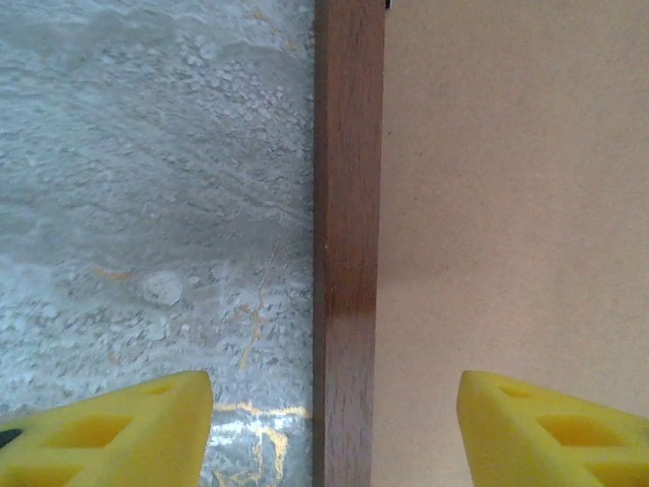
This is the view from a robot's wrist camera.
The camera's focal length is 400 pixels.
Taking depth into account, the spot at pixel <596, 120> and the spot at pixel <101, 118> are 156 millimetres apart.
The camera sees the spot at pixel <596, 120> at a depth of 137 millimetres.
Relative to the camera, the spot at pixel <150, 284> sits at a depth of 111 millimetres.
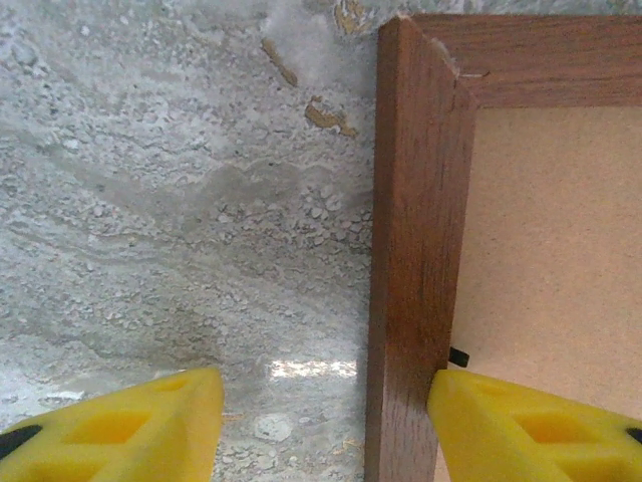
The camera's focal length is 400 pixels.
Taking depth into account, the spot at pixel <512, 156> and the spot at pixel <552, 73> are 22 millimetres apart.
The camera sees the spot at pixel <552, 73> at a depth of 70 millimetres.
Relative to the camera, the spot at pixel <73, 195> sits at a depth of 82 millimetres.
